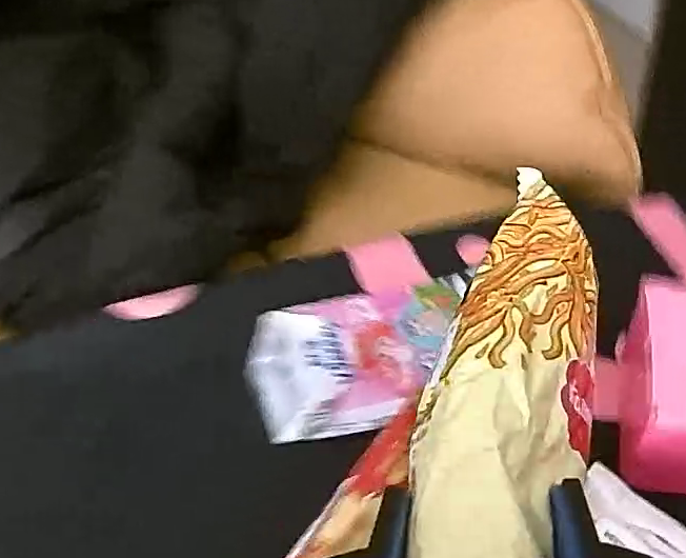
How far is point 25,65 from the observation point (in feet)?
1.119

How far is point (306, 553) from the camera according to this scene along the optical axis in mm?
184

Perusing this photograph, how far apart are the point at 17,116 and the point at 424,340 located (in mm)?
262

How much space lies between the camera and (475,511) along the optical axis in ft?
0.336

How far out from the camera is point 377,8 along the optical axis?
343 millimetres

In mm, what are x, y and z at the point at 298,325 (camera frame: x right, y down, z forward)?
(-19, 19, 274)

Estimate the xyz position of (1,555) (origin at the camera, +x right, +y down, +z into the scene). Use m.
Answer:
(-0.134, 0.096, 0.203)

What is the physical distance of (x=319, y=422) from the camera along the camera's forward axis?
243 mm

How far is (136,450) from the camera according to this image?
9.38 inches

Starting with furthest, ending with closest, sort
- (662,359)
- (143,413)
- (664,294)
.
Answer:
(143,413)
(664,294)
(662,359)

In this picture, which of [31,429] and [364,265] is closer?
[31,429]

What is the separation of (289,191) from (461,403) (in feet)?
0.981

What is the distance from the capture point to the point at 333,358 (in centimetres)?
26.0

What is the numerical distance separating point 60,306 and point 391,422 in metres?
0.197

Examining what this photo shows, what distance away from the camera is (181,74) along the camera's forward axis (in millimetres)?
412

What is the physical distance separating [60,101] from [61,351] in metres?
0.167

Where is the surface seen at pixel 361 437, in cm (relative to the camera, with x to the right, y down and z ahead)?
(0.6, 5.9, 23.9)

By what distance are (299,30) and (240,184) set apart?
0.329ft

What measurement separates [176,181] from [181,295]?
6.3 centimetres

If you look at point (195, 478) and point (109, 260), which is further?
point (109, 260)

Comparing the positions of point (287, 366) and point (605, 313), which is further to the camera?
point (605, 313)

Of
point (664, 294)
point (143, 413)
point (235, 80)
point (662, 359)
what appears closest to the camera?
point (662, 359)

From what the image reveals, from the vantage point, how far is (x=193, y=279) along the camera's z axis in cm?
30.3
